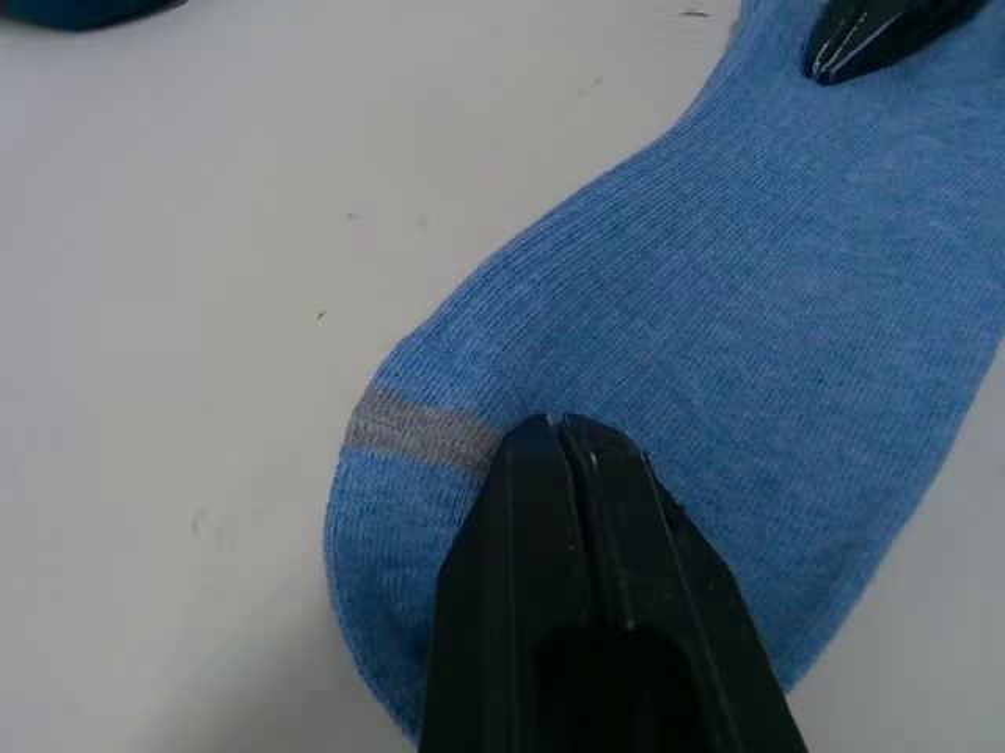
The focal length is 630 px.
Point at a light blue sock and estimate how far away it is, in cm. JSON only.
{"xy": [770, 298], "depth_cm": 11.0}
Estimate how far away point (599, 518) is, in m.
0.07
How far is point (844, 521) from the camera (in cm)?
9.0
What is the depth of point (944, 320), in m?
0.11
